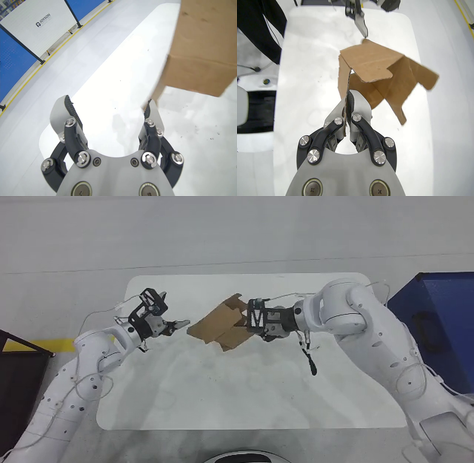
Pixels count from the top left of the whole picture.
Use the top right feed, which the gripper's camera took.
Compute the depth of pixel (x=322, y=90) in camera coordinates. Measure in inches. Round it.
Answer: Roughly 13 in
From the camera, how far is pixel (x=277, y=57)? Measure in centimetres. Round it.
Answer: Roughly 65 cm
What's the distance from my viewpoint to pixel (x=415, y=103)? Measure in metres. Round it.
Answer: Roughly 0.34 m
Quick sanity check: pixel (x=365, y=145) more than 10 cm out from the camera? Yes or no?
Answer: No
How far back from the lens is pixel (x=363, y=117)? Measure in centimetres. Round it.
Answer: Roughly 8 cm
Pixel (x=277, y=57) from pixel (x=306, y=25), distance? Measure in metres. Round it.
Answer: Roughly 0.45 m
